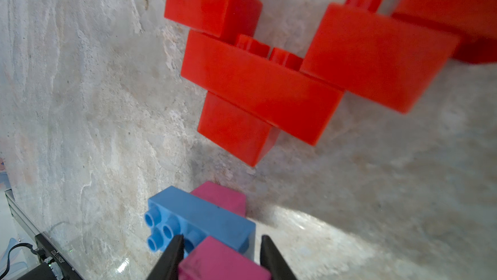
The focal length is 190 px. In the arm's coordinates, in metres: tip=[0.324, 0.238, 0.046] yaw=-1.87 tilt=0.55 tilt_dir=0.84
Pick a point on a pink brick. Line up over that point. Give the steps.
Pink brick: pixel (221, 279)
Where the gripper would land: (227, 245)
Gap right in the image ≈ 0.009 m (measured parallel to the ground, though from here the point appears left of the landing spot)
Gap up in the image ≈ 0.007 m (measured parallel to the ground, though from here the point appears below the landing spot)
Image right, in the arm's axes = (cos(yaw), sin(yaw)) = (cos(-1.87), sin(-1.87)) = (-0.295, -0.956)
Image up, in the arm's axes = (-sin(yaw), cos(yaw)) = (0.956, -0.295)
Move = gap right × image right + gap up × image up = 0.009 × (-0.295, -0.956) + 0.007 × (0.956, -0.295) = (0.004, -0.011) m
Goal = tip + move = (0.324, 0.238) + (0.004, -0.011) = (0.328, 0.227) m
Distance to move = √(0.004² + (-0.011)²) = 0.012 m
Lined up before the move (within 0.02 m)? 0.012 < 0.02, so yes
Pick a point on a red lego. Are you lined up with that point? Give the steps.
Red lego: pixel (212, 2)
Where the gripper would land: (227, 245)
Gap right in the image ≈ -0.008 m
Gap up in the image ≈ 0.101 m
Image right, in the arm's axes = (cos(yaw), sin(yaw)) = (cos(-1.87), sin(-1.87)) = (-0.295, -0.956)
Image up, in the arm's axes = (-sin(yaw), cos(yaw)) = (0.956, -0.295)
Move = gap right × image right + gap up × image up = -0.008 × (-0.295, -0.956) + 0.101 × (0.956, -0.295) = (0.099, -0.022) m
Goal = tip + move = (0.324, 0.238) + (0.099, -0.022) = (0.423, 0.216) m
Distance to move = √(0.099² + (-0.022)²) = 0.101 m
Lined up (within 0.02 m)? 0.101 ≥ 0.02, so no
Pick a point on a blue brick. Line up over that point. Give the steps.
Blue brick: pixel (179, 213)
Where the gripper would land: (227, 245)
Gap right in the image ≈ -0.028 m
Gap up in the image ≈ 0.009 m
Image right, in the arm's axes = (cos(yaw), sin(yaw)) = (cos(-1.87), sin(-1.87)) = (-0.295, -0.956)
Image up, in the arm's axes = (-sin(yaw), cos(yaw)) = (0.956, -0.295)
Move = gap right × image right + gap up × image up = -0.028 × (-0.295, -0.956) + 0.009 × (0.956, -0.295) = (0.017, 0.024) m
Goal = tip + move = (0.324, 0.238) + (0.017, 0.024) = (0.341, 0.262) m
Distance to move = √(0.017² + 0.024²) = 0.029 m
Lined up before the move (within 0.02 m)? 0.029 ≥ 0.02, so no
